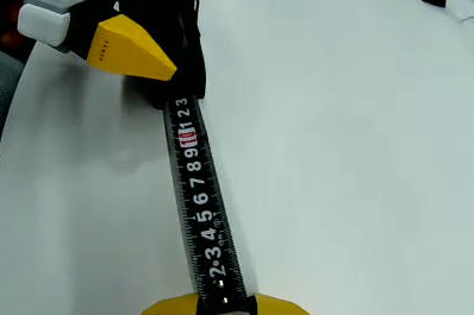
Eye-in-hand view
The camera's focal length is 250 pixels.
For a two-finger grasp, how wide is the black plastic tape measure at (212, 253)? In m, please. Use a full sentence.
The black plastic tape measure at (212, 253) is roughly 0.022 m across.
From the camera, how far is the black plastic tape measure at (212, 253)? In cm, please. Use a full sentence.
The z-distance from the camera to the black plastic tape measure at (212, 253) is 11.4 cm.
